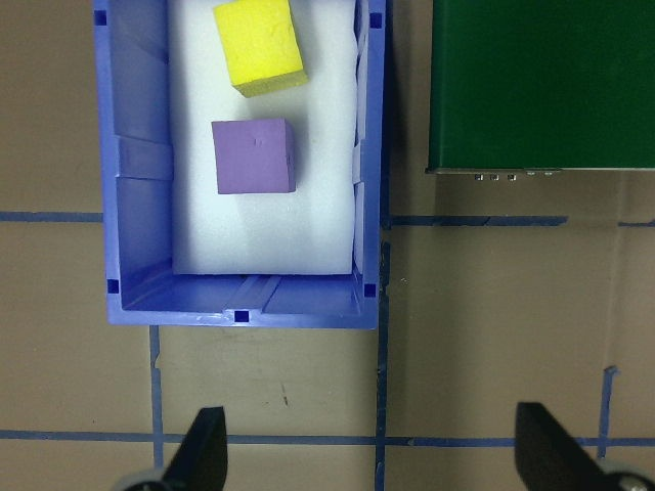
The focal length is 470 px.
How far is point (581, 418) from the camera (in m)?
0.505
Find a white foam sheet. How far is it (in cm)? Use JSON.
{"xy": [297, 232], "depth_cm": 45.1}
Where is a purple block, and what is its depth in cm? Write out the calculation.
Position in the image: (256, 147)
Edge pixels: (252, 119), (255, 192)
Span in pixels = √((255 - 252)² + (192 - 119)²) = 73 px
Physical span ≈ 5.8 cm
Distance from the camera = focal length × physical span / span in pixels = 470 × 5.8 / 73 = 37.3 cm
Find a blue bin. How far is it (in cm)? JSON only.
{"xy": [146, 294], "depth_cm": 39.5}
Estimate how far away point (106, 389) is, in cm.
51.1
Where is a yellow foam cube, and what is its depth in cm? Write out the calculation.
Position in the image: (256, 28)
Edge pixels: (226, 53), (295, 35)
Span in pixels = √((295 - 226)² + (53 - 35)²) = 71 px
Physical span ≈ 5.7 cm
Distance from the camera = focal length × physical span / span in pixels = 470 × 5.7 / 71 = 37.7 cm
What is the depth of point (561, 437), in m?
0.120
